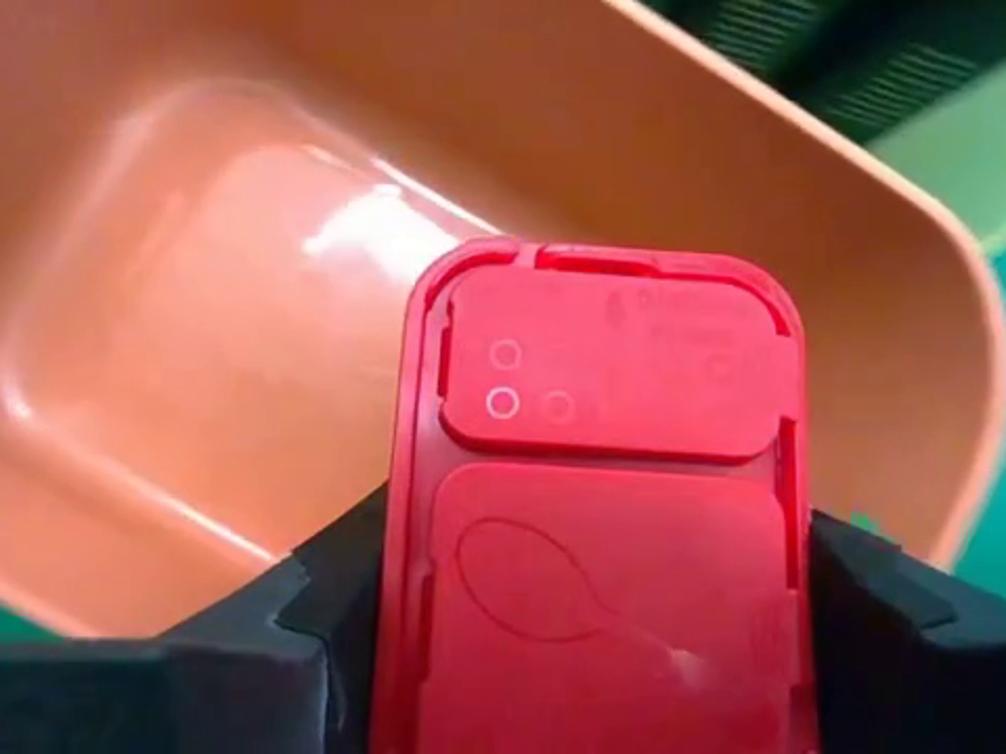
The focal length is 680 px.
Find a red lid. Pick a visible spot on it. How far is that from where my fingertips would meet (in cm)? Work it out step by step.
Where the fingertips would meet: at (574, 496), depth ≈ 10.9 cm
Red lid: at (594, 616), depth ≈ 7.1 cm
Ahead = object depth − fingertip depth = 7.1 − 10.9 = -3.8 cm
Right of the fingertips ≈ -0.2 cm
Down from the fingertips ≈ 0.6 cm
Straight-line distance = √(ahead² + right² + down²) = √((-3.8)² + (-0.2)² + 0.6²) = 3.9 cm
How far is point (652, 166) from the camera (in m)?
0.13
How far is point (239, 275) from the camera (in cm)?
17.7
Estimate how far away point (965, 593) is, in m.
0.07
